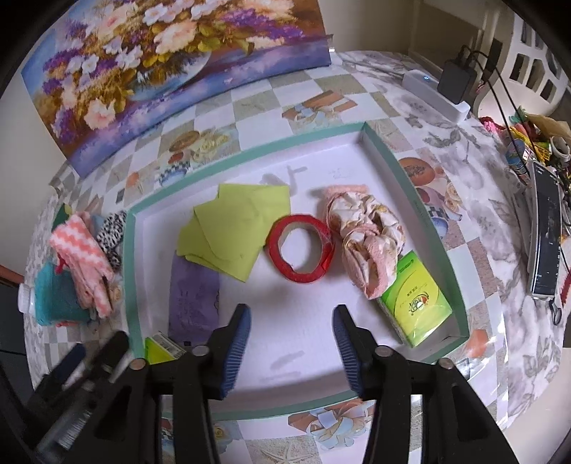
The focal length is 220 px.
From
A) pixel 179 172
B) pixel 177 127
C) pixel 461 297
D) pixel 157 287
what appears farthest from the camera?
pixel 177 127

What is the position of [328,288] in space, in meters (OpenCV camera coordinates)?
(0.033, 0.031, 0.179)

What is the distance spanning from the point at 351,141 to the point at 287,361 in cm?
23.2

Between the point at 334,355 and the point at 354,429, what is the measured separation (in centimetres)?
7.7

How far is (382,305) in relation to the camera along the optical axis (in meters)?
0.155

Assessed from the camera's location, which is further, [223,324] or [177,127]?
[177,127]

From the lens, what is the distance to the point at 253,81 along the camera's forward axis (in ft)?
0.964

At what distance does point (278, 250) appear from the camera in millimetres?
178

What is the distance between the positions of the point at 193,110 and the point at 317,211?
297mm

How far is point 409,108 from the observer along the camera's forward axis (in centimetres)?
23.1

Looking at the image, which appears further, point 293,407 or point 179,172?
point 179,172

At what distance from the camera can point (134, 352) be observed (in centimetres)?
15.8

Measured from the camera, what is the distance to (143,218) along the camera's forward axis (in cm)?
22.7

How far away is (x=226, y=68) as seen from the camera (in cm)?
26.2

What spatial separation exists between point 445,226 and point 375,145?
0.362 ft

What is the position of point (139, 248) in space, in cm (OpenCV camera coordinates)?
(-17.6, -0.3, 21.5)

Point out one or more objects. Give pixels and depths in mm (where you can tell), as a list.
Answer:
- purple pack [193,296]: 171 mm
- flower painting [171,54]

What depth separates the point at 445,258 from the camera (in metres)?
0.146
